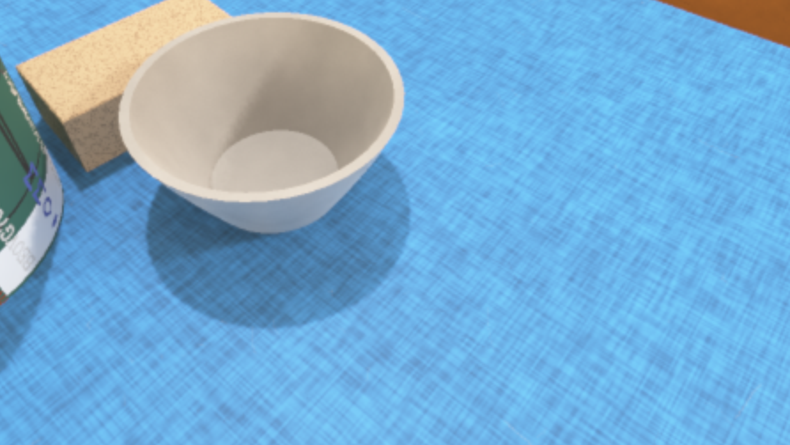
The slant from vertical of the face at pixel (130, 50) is 90°.
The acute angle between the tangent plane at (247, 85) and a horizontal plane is 64°.
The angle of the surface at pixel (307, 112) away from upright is 28°.
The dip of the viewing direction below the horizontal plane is 52°.
